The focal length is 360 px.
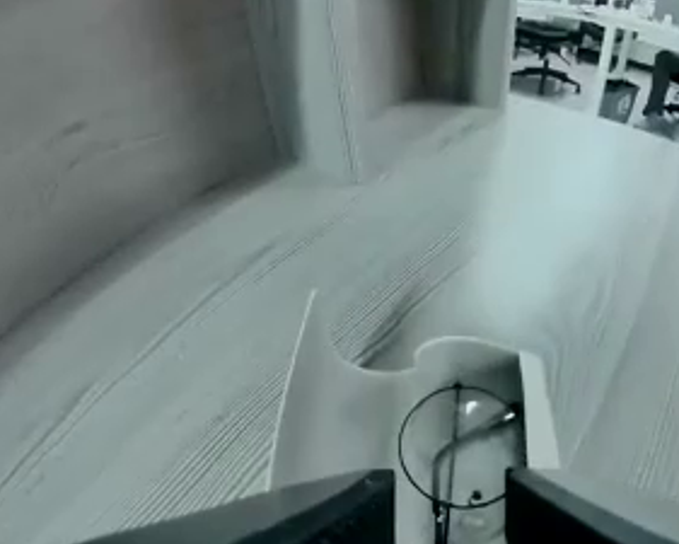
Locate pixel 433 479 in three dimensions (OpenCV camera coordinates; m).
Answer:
(0.036, 0.089, 0.139)

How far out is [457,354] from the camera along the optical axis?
0.165 m

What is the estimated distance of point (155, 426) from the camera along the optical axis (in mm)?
185

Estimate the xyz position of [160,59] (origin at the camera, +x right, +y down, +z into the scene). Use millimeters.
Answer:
(-152, -169, 275)

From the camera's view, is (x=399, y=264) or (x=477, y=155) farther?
(x=477, y=155)

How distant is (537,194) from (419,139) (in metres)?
0.148

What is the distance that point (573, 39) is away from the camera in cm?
190.0

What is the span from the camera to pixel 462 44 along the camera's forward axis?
1.291ft

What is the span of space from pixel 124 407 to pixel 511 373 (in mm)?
210

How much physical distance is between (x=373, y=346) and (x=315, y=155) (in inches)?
8.29

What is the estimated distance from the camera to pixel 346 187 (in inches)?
12.31

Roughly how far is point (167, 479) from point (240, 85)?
1.031 ft

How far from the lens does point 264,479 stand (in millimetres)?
154

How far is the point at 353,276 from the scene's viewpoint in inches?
9.17

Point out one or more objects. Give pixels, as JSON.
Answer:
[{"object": "white open glasses case", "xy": [312, 397]}]

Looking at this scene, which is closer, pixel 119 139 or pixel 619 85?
pixel 119 139

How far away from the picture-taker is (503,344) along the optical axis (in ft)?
0.566

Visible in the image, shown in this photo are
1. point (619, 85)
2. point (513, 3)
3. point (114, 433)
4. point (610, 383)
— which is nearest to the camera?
point (610, 383)
